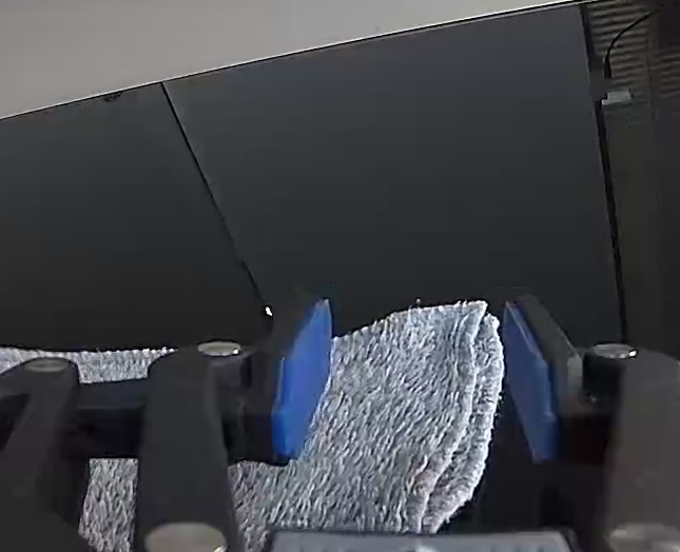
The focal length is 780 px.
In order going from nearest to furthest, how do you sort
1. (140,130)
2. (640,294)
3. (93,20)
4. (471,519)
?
(471,519)
(640,294)
(140,130)
(93,20)

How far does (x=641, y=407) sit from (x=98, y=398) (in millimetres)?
63

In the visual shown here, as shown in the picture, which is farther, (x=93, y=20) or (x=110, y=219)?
(x=93, y=20)

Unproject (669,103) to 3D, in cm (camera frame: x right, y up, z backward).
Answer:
(12.3, 6.2, -26.8)

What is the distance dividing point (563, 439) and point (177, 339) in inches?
6.96

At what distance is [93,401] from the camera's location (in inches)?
3.61

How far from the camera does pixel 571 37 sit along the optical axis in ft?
1.076

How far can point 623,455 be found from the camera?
7.1 centimetres

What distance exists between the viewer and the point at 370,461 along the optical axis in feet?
0.606

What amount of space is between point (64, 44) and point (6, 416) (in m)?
0.631

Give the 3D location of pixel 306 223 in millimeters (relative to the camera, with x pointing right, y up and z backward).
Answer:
(-12, 18, -277)

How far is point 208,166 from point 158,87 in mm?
114

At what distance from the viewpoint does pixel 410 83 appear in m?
0.333

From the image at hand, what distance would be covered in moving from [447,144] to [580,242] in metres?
0.079

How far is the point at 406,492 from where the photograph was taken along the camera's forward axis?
17.4 cm

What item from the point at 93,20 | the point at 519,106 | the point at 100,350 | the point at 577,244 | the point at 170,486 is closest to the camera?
the point at 170,486

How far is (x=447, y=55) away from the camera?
0.346 meters

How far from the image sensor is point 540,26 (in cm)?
34.4

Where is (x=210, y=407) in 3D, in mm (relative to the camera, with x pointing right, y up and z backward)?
(-14, -15, -84)

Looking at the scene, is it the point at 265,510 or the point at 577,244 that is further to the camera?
the point at 577,244

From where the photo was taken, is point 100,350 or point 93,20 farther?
point 93,20

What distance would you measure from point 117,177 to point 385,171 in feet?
0.435

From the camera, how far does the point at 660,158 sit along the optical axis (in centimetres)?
24.6
